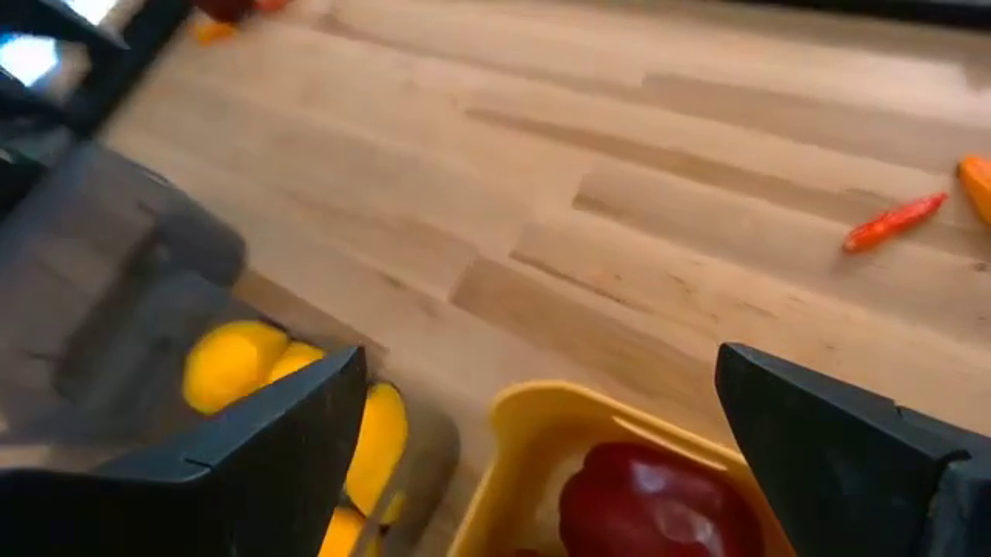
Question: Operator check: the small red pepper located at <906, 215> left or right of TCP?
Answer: Right

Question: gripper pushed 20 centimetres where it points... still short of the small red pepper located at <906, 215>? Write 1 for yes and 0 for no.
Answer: 0

